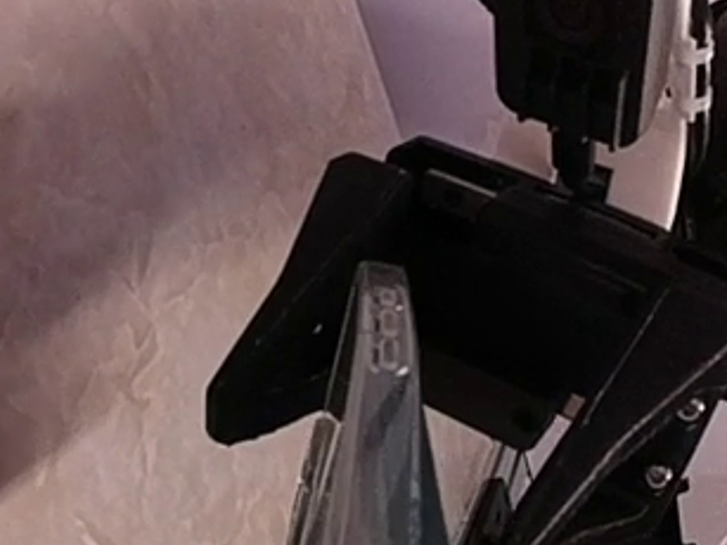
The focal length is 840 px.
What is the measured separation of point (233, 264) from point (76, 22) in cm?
12.0

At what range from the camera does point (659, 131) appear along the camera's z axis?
0.19 meters

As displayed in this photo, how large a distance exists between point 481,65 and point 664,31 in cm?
49.2

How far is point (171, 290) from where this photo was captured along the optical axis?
30.1 cm

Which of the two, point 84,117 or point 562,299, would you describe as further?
point 84,117

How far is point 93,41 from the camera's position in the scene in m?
0.29

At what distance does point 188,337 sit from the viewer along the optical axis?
0.30 m

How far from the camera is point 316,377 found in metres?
0.18

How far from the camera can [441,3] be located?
0.64 meters

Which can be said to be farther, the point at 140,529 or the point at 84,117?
the point at 84,117

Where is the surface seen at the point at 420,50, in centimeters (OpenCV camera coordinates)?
(4.5, -17.6, 64.9)

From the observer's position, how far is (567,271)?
0.20m

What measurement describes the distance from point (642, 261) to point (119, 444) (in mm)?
166

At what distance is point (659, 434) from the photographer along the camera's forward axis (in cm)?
18.0

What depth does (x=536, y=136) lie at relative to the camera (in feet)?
0.70

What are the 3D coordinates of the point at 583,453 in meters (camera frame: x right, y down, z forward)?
(0.042, 0.034, 0.154)

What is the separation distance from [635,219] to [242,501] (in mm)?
185

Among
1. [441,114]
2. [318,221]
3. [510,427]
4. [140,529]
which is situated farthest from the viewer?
[441,114]

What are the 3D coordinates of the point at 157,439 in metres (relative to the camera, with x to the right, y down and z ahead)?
(-0.069, 0.055, 0.272)

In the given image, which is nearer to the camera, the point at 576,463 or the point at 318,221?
the point at 576,463

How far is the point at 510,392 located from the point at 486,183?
0.181 feet

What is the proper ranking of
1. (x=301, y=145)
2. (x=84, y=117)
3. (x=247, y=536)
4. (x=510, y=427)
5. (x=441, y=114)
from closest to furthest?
(x=510, y=427)
(x=84, y=117)
(x=247, y=536)
(x=301, y=145)
(x=441, y=114)

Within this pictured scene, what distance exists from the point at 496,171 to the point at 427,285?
0.04 meters
